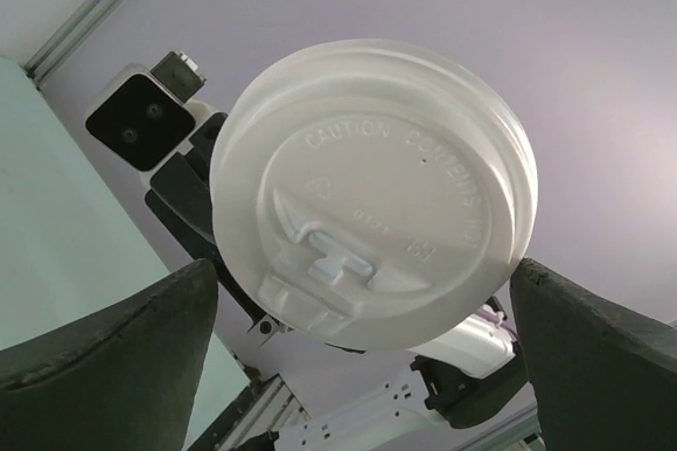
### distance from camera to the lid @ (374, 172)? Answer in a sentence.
The lid @ (374, 172) lies at roughly 11.8 centimeters from the camera.

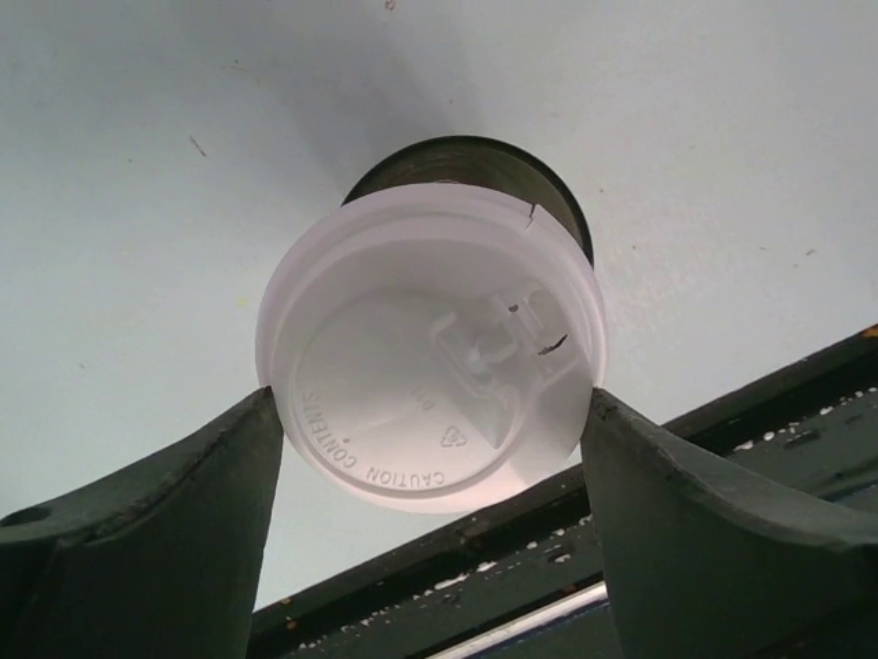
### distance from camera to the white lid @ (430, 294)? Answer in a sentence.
The white lid @ (430, 294) lies at roughly 13.2 centimeters from the camera.

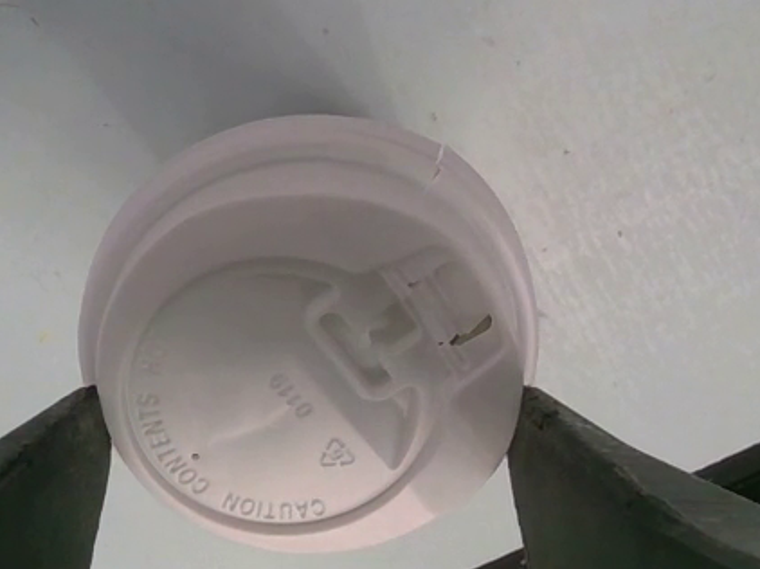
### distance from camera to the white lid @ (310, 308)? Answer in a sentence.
The white lid @ (310, 308) lies at roughly 13.6 centimeters from the camera.

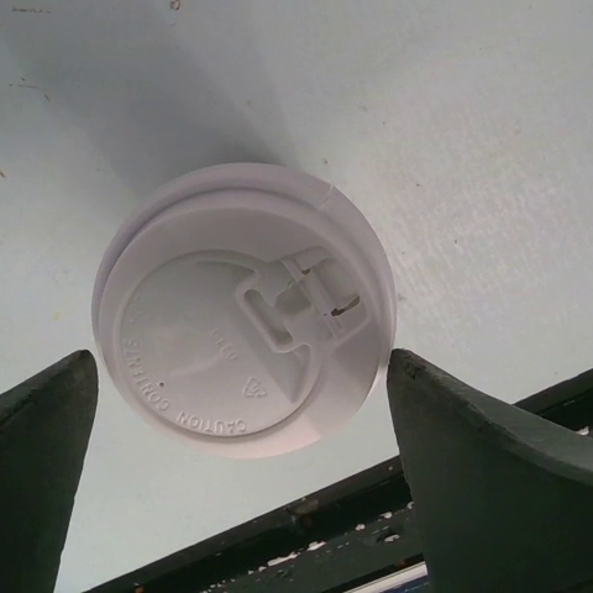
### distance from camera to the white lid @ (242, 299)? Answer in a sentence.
The white lid @ (242, 299) lies at roughly 14.6 centimeters from the camera.

